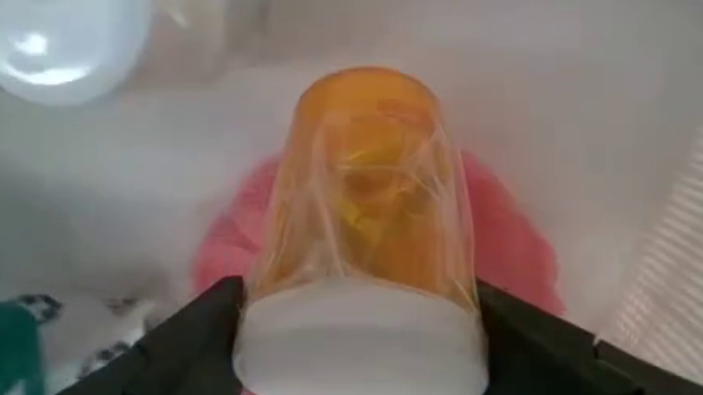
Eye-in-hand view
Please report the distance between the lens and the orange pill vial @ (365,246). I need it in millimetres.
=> approx. 82 mm
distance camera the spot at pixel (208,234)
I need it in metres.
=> approx. 0.187 m
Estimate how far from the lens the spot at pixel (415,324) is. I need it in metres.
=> approx. 0.079 m
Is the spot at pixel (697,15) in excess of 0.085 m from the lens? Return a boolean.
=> true
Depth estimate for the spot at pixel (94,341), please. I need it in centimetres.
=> approx. 16.6 cm
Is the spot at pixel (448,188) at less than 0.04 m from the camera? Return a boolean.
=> false
